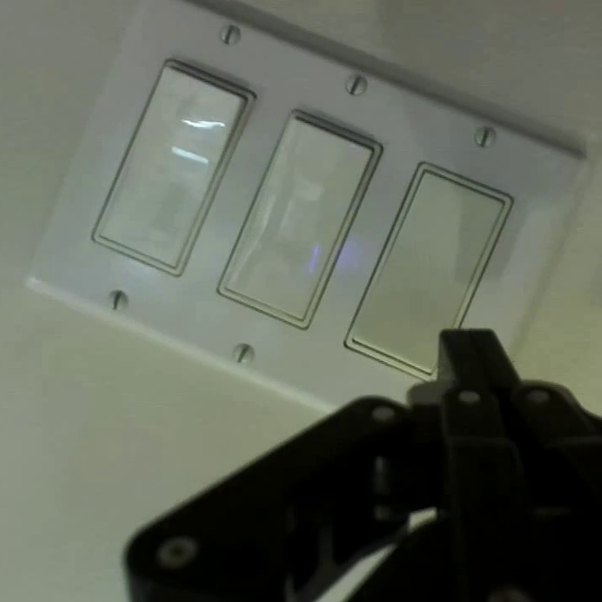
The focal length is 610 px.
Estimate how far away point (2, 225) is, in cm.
21.7
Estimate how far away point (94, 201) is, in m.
0.21
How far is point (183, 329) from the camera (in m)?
0.21
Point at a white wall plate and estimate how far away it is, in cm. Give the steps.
Location: (277, 181)
Opposite edges: (84, 134), (527, 310)
Size in the image = √((527 − 84)² + (310 − 134)²) = 477 px
Physical size ≈ 16.5 cm
Distance from the camera = focal length × physical size ÷ size in the image = 610 × 16.5 ÷ 477 = 21.1 cm
